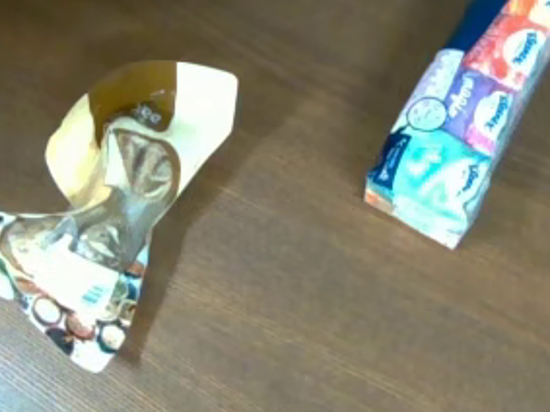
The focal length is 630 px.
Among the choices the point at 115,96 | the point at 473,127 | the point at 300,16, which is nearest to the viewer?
the point at 473,127

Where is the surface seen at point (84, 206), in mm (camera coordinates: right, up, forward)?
(-126, 0, 428)

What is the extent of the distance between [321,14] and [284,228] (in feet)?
0.603

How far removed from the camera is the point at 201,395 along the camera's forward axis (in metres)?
0.426

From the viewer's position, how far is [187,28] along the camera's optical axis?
1.698ft

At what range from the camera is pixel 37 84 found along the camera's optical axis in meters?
0.514

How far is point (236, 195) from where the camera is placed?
18.39 inches

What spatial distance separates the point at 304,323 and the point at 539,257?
0.554 ft

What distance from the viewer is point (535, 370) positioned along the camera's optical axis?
409 mm

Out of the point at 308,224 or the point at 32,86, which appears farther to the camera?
the point at 32,86

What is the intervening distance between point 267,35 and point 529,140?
0.221 meters

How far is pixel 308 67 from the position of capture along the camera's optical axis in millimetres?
495

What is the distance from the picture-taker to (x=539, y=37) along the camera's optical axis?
0.421m

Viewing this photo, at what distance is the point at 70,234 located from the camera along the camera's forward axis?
41.6cm

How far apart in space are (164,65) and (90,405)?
0.765 feet

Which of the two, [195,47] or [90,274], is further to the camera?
[195,47]

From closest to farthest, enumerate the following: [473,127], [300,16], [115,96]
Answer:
[473,127] → [115,96] → [300,16]

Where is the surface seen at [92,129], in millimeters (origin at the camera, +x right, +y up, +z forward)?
(-122, 52, 427)

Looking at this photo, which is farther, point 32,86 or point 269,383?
point 32,86

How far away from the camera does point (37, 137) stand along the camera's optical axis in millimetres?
499

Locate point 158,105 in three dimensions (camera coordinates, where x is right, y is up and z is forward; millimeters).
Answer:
(-82, 71, 447)

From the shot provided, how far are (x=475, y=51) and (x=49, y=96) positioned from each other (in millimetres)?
330

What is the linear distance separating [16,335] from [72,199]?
0.106 m
